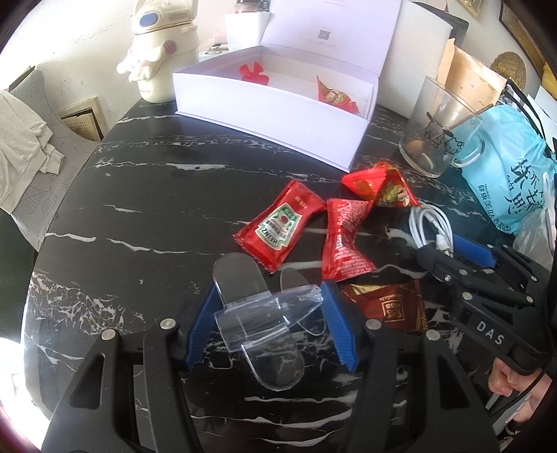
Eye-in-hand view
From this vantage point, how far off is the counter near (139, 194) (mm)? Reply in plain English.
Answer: The counter near (139, 194) is at a depth of 160 millimetres.
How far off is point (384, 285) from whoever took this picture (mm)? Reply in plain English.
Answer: The photo places point (384, 285) at a depth of 137 millimetres.
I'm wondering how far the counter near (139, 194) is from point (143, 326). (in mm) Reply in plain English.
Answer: distance from point (143, 326) to the counter near (139, 194) is roughly 110 millimetres
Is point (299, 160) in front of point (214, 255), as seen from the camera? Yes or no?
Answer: No.
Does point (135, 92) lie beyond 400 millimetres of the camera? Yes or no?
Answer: Yes.
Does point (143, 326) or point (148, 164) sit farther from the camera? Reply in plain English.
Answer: Of point (143, 326) and point (148, 164), the more distant from the viewpoint is point (148, 164).
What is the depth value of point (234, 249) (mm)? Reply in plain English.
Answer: The camera is separated from point (234, 249) by 142 millimetres.
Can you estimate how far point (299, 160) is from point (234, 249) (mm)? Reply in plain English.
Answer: Measured point to point, point (234, 249) and point (299, 160) are 109 millimetres apart.
